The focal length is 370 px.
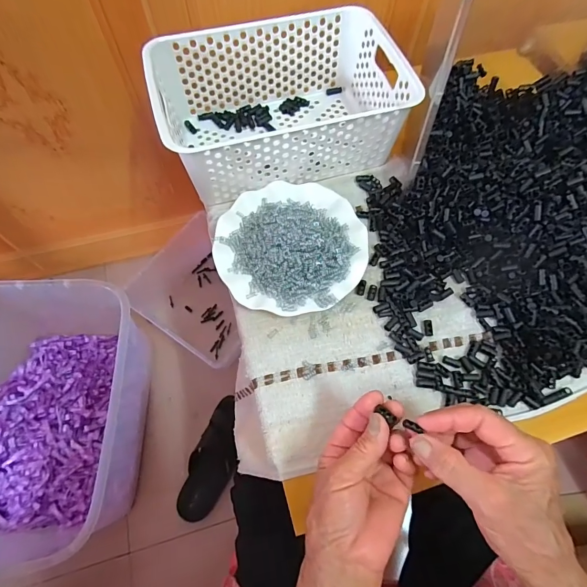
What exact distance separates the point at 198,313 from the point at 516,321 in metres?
0.732

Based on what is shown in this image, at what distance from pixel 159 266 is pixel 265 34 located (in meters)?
0.602

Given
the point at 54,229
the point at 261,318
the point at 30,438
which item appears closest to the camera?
the point at 261,318

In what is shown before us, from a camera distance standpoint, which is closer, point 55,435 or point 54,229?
point 55,435

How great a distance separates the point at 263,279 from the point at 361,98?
0.348 meters

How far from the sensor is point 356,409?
32.2 centimetres

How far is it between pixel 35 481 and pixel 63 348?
289mm

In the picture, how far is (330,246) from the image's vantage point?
0.431m

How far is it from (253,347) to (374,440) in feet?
0.565

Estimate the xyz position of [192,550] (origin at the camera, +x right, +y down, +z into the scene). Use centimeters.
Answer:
(-20.8, 53.2, 75.8)

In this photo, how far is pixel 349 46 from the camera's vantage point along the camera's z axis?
530 mm

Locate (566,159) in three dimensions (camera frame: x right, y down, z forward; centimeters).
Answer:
(34.7, -17.0, 46.5)

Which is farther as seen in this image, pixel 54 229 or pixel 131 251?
pixel 131 251

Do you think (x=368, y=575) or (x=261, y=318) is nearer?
(x=368, y=575)

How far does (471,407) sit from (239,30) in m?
0.522

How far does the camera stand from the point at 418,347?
41.2cm

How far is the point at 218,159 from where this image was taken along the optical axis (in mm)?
418

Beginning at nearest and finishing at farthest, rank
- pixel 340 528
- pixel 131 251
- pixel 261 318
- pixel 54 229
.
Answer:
pixel 340 528, pixel 261 318, pixel 54 229, pixel 131 251

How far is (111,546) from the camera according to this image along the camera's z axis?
0.741 m

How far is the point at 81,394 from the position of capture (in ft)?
2.576

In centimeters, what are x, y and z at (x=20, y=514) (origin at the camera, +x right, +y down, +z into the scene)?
(-51.9, 42.1, 69.8)

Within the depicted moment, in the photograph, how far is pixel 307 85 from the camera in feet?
1.868

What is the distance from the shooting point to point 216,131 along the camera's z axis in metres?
0.545
